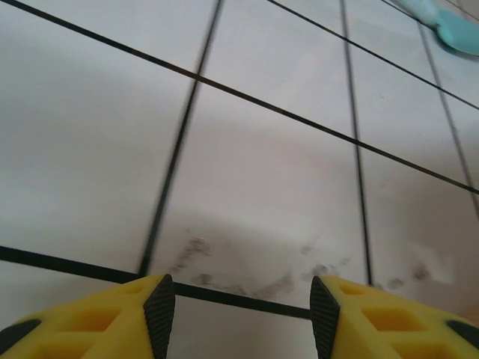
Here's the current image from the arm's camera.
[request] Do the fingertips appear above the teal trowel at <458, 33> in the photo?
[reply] no
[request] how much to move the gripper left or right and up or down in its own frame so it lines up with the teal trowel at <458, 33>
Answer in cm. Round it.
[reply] right by 23, then up by 7
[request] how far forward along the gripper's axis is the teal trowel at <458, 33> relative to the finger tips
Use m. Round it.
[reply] 0.28
